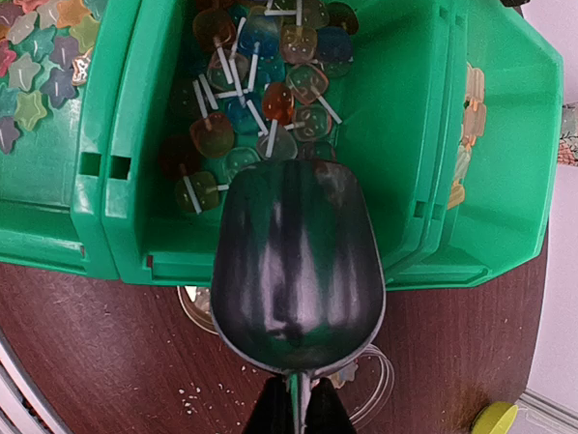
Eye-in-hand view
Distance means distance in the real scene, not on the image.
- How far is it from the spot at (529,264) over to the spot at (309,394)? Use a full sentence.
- The straight-line distance between the spot at (529,264) and the spot at (309,394) is 527 mm.
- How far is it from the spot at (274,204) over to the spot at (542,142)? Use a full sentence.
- The straight-line distance between the spot at (274,204) and the spot at (542,142) is 193 mm.
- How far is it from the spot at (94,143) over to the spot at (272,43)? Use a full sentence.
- The straight-line distance between the spot at (94,143) and the spot at (272,43) is 106 mm.
